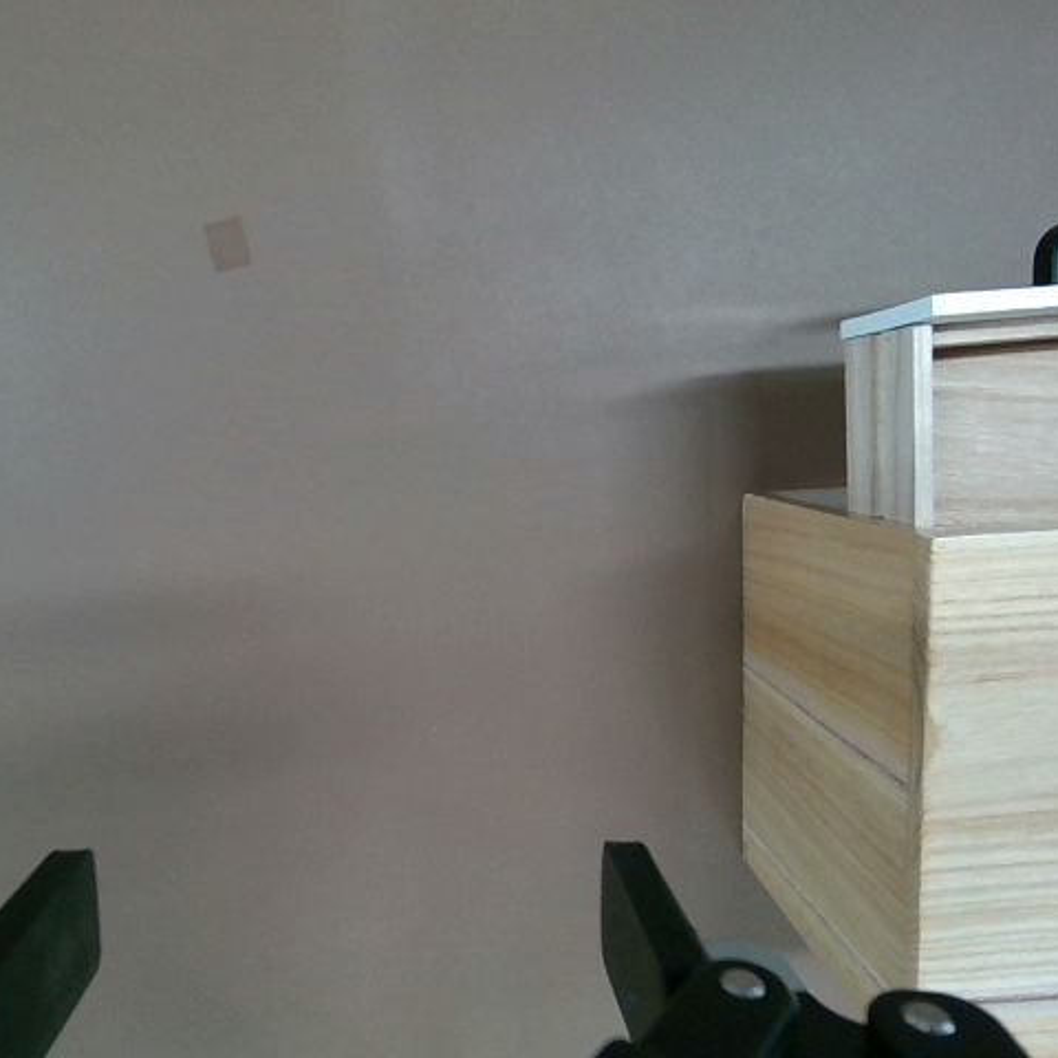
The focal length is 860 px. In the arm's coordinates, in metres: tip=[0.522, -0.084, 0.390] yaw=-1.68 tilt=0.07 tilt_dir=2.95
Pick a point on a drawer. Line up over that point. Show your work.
Drawer: at (995, 422)
Going straight down, the gripper lands at: (396, 534)
Error right in the picture ≈ 0.304 m
Error up in the picture ≈ 0.072 m
Picture right, in the arm's axes = (cos(yaw), sin(yaw)) = (cos(-1.68), sin(-1.68)) = (-0.109, -0.994)
Picture up, in the arm's axes = (-sin(yaw), cos(yaw)) = (0.994, -0.109)
Move = error right × picture right + error up × picture up = 0.304 × (-0.109, -0.994) + 0.072 × (0.994, -0.109) = (0.038, -0.310) m
New position = tip + move = (0.522, -0.084) + (0.038, -0.310) = (0.560, -0.394) m
Length of the move = √(0.038² + (-0.310)²) = 0.312 m
Lined up already (within 0.02 m)? 0.312 ≥ 0.02, so no
